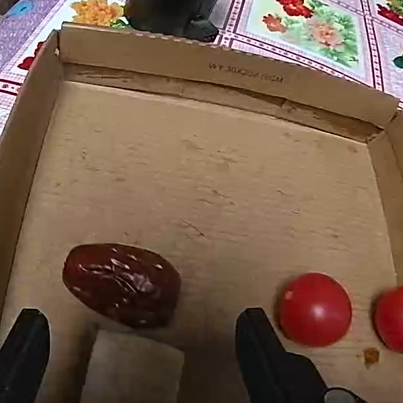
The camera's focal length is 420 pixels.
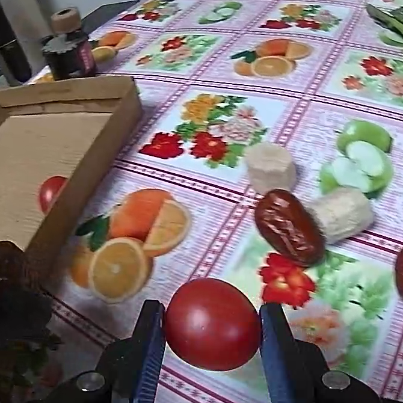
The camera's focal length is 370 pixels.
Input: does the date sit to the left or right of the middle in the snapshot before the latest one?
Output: left
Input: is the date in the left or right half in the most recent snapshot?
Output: right
